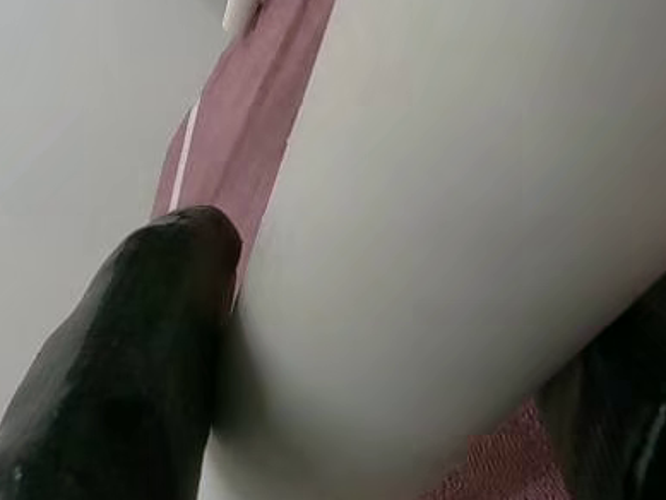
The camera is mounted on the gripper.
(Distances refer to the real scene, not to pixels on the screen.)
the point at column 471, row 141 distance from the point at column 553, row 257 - 1.2 centimeters.
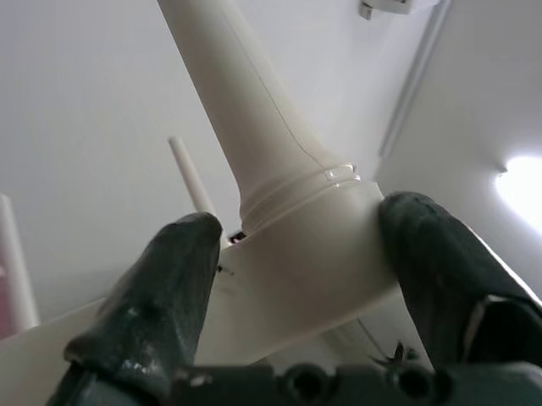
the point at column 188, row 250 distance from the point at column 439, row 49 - 106.5 centimeters.
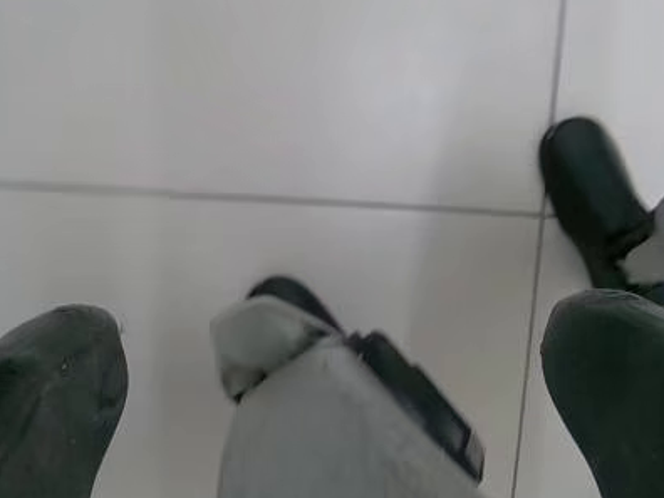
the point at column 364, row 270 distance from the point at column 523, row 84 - 21.9 centimeters.
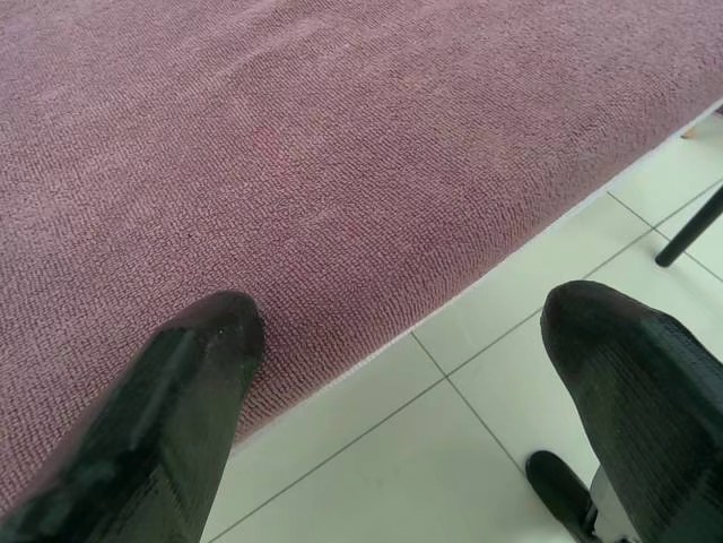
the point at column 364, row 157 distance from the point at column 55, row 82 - 11.2 centimeters.
